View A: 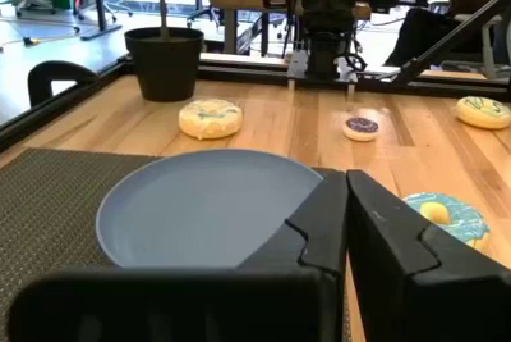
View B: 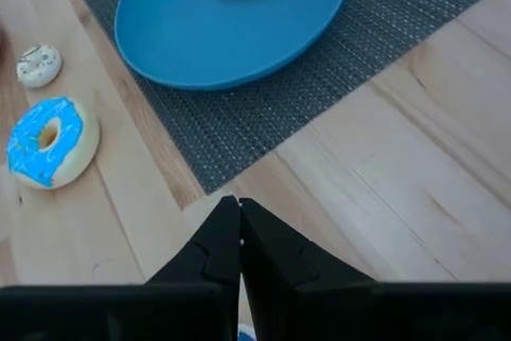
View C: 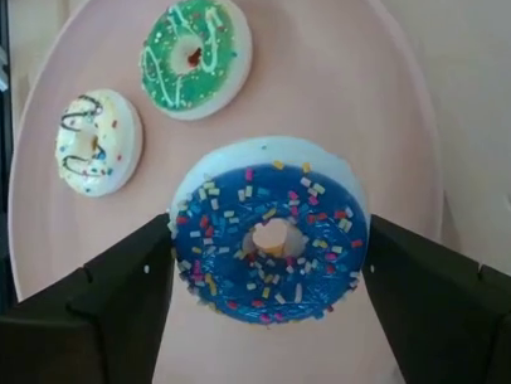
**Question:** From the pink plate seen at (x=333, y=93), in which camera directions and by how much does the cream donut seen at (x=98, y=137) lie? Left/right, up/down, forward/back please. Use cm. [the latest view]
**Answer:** 9.0cm to the left, 1.2cm down, 4.6cm forward

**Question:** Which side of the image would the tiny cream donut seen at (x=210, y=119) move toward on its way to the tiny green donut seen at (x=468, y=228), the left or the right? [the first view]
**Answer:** Right

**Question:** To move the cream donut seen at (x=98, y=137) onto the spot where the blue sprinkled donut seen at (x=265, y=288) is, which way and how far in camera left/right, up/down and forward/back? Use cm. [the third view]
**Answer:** 6.4cm to the right, 4.0cm down, 8.1cm back

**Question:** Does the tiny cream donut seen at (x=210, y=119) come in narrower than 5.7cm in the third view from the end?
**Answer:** Nope

